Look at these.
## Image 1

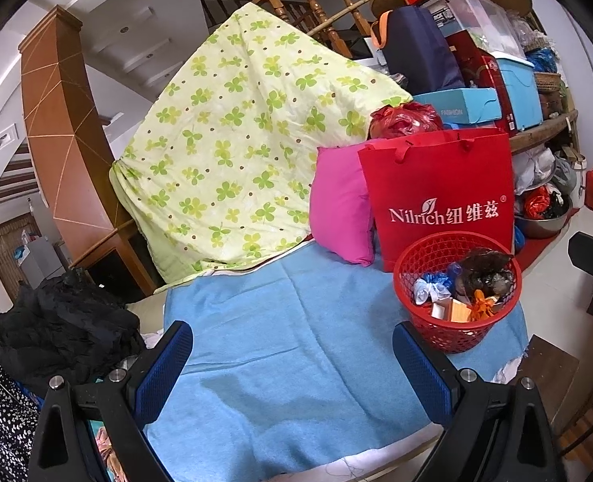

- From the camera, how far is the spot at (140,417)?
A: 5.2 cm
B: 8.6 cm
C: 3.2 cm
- A
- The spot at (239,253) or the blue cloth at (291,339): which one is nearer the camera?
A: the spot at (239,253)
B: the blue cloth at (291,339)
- B
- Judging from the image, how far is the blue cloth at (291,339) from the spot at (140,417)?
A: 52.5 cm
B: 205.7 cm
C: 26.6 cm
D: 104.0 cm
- A
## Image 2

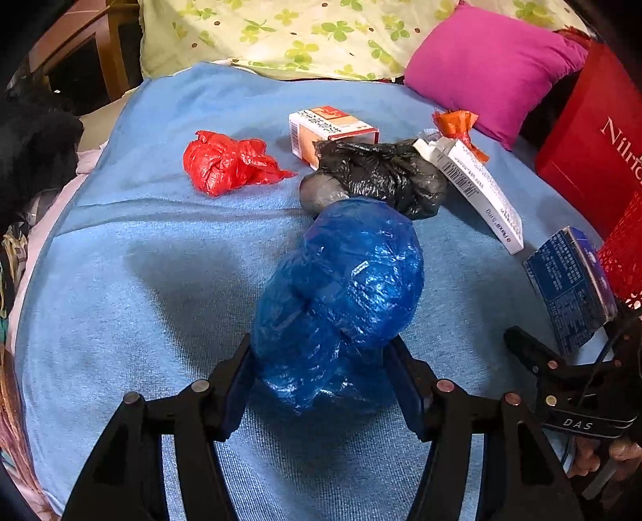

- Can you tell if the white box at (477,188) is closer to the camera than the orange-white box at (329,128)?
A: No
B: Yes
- B
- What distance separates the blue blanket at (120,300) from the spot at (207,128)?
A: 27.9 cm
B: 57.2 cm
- A
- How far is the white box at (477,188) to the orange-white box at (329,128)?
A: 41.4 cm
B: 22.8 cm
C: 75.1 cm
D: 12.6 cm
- D
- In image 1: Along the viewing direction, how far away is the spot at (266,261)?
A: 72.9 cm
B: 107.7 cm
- B
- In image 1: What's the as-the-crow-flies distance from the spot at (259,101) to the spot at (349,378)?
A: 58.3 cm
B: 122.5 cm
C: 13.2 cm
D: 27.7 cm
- B
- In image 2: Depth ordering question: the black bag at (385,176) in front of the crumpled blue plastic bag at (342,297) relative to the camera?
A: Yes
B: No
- B
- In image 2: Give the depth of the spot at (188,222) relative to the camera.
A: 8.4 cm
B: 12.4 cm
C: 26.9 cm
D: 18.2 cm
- D
